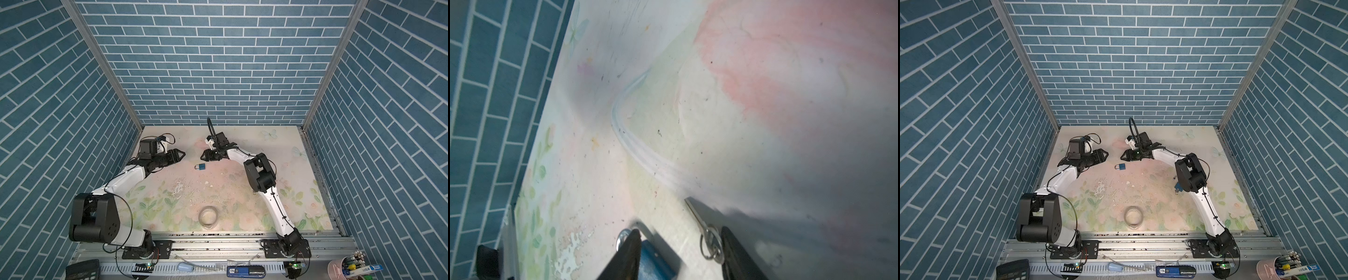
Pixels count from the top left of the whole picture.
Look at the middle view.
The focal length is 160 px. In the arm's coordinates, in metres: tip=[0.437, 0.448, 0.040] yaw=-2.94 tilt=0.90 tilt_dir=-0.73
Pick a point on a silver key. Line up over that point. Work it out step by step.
Silver key: pixel (694, 213)
Where the gripper would land: (693, 228)
Offset right in the image ≈ 0.001 m
Offset up in the image ≈ 0.009 m
Image right, in the arm's axes = (cos(yaw), sin(yaw)) = (cos(-2.94), sin(-2.94)) = (-0.980, -0.200)
Image up, in the arm's axes = (-sin(yaw), cos(yaw)) = (0.200, -0.980)
Move = offset right · image right + offset up · image up = 0.001 · (-0.980, -0.200) + 0.009 · (0.200, -0.980) = (0.001, -0.009) m
New position = tip + move = (0.437, 0.448) + (0.001, -0.009) = (0.438, 0.439) m
Length of the move = √(0.001² + (-0.009)²) = 0.009 m
Lined up before moving (within 0.02 m)? 0.009 < 0.02, so yes
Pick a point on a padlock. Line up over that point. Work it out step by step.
Padlock: pixel (656, 262)
Where the gripper would land: (693, 228)
Offset right in the image ≈ -0.027 m
Offset up in the image ≈ -0.024 m
Image right, in the arm's axes = (cos(yaw), sin(yaw)) = (cos(-2.94), sin(-2.94)) = (-0.980, -0.200)
Image up, in the arm's axes = (-sin(yaw), cos(yaw)) = (0.200, -0.980)
Move = offset right · image right + offset up · image up = -0.027 · (-0.980, -0.200) + (-0.024) · (0.200, -0.980) = (0.022, 0.029) m
New position = tip + move = (0.437, 0.448) + (0.022, 0.029) = (0.459, 0.477) m
Length of the move = √(0.022² + 0.029²) = 0.036 m
Lined up before moving (within 0.02 m)? 0.036 ≥ 0.02, so no
